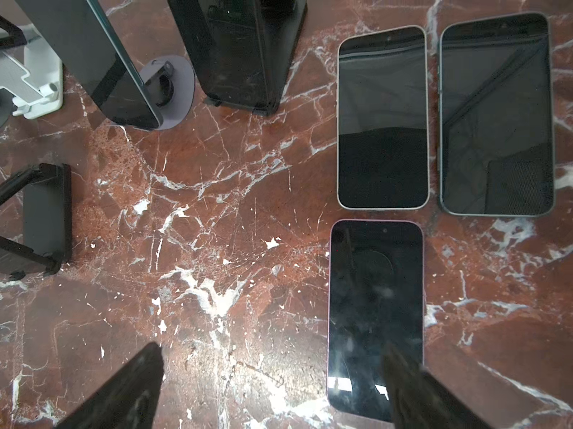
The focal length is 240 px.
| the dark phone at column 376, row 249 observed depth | 199 mm |
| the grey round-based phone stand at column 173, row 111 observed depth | 273 mm |
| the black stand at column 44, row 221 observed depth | 300 mm |
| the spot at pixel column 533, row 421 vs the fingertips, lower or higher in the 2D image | lower |
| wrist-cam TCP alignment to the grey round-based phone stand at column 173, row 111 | left 103 mm, up 64 mm |
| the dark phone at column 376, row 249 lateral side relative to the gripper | right |
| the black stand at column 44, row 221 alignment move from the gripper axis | left 273 mm, down 52 mm |
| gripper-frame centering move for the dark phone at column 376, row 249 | right 91 mm, down 25 mm |
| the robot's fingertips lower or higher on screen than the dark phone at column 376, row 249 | lower |
